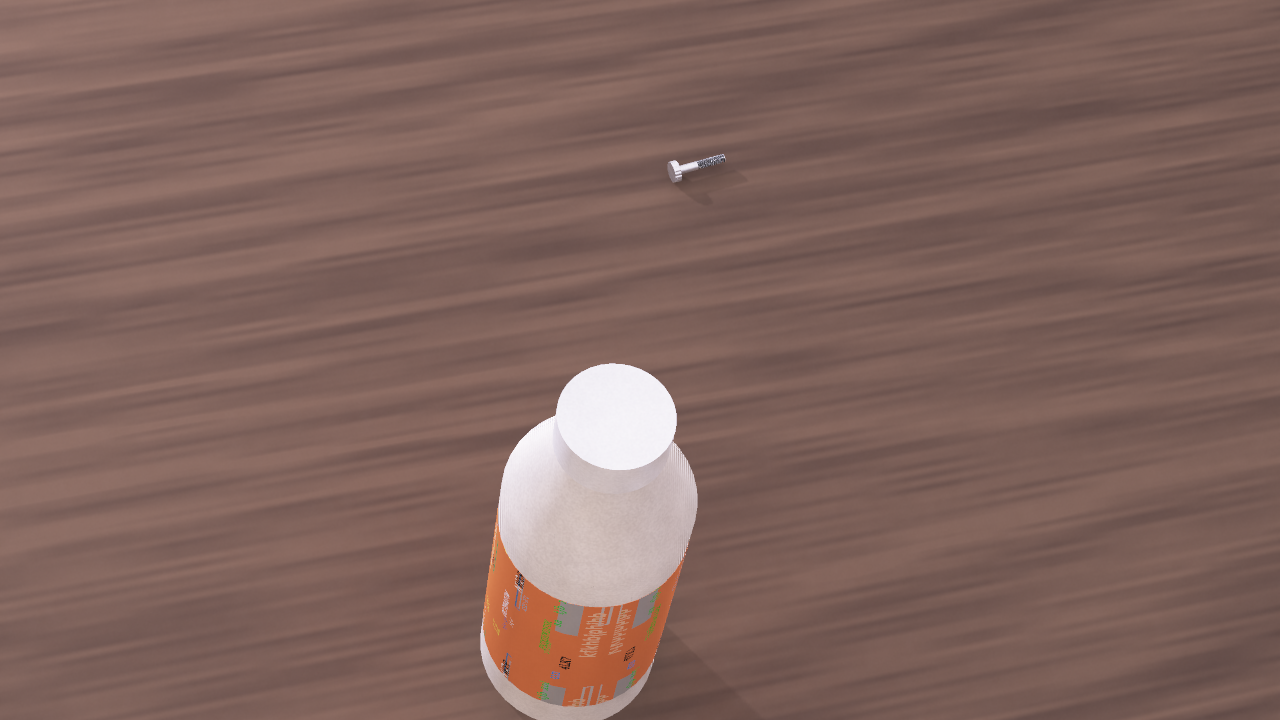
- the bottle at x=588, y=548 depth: 0.636 m.
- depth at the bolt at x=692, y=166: 0.825 m.
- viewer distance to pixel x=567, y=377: 0.786 m.
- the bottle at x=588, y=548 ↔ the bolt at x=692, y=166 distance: 0.222 m.
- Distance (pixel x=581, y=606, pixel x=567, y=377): 0.144 m.
